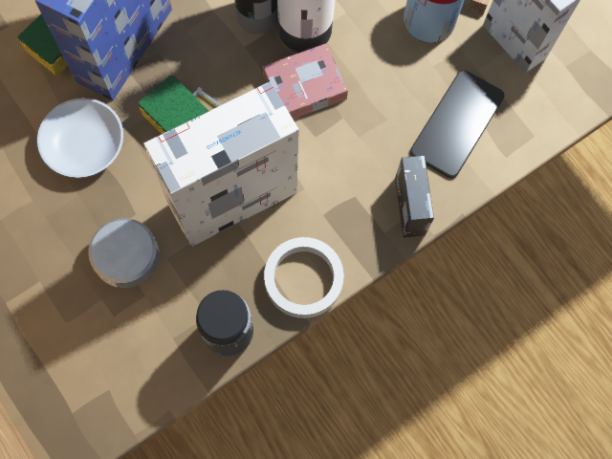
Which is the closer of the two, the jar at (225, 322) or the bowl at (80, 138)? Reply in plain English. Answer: Of the bowl at (80, 138) and the jar at (225, 322), the one nearer the lens is the jar.
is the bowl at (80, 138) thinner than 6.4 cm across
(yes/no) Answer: No
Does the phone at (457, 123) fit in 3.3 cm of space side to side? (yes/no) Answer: No
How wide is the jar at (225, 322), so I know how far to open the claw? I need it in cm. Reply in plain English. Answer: The real width of the jar at (225, 322) is roughly 6.1 cm.
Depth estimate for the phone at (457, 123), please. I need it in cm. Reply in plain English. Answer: From where the picture was taken, the phone at (457, 123) is about 120.1 cm away.
